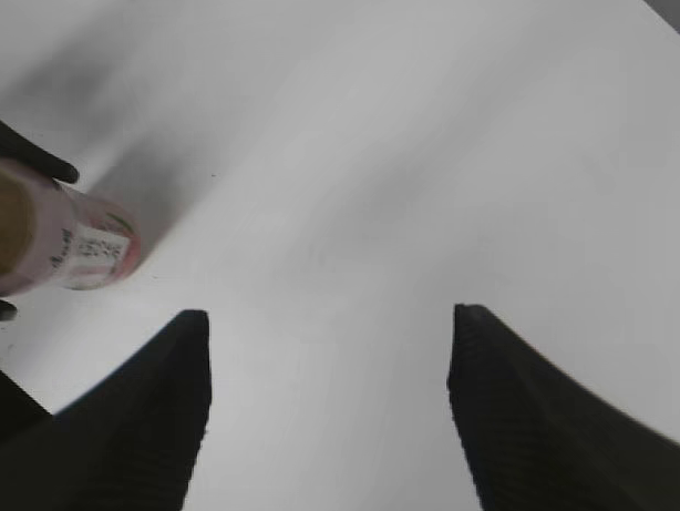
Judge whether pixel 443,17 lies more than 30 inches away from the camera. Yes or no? no
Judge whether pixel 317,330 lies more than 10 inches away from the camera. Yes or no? yes
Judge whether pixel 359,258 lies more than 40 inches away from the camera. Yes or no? no
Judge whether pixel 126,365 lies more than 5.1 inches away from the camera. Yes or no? no
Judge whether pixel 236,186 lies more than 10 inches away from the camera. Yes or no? yes
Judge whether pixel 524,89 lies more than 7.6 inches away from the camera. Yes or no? yes
